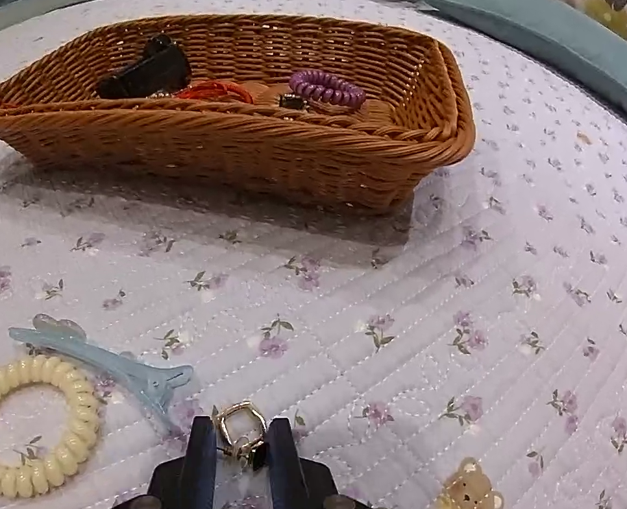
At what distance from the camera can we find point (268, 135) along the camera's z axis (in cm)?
14.1

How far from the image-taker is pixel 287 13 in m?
0.570

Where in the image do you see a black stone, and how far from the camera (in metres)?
[239,426], 0.115 metres

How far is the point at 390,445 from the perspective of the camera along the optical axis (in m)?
0.114

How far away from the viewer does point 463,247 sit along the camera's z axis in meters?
0.186

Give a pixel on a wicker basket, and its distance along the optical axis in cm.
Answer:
(216, 156), 17.2 cm

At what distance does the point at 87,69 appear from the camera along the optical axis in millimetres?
264

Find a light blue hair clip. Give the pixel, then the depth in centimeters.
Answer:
(107, 360), 12.5 centimeters

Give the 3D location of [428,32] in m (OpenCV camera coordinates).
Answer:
(0.185, -0.341, 0.525)

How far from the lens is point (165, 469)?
8.2cm

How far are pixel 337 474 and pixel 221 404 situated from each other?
0.044m

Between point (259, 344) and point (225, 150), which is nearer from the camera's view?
point (259, 344)

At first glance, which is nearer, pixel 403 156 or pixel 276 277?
pixel 403 156

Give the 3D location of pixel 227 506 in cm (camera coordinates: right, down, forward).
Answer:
(-2.3, 7.1, 9.5)

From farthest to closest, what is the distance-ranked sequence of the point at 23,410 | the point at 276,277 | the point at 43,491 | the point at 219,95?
the point at 219,95 → the point at 276,277 → the point at 23,410 → the point at 43,491

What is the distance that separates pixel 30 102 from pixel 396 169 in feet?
0.813

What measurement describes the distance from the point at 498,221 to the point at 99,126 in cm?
20.4

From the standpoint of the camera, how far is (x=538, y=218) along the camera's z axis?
21.7cm

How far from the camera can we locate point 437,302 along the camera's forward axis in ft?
0.521

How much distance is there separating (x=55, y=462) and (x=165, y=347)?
5.8 cm
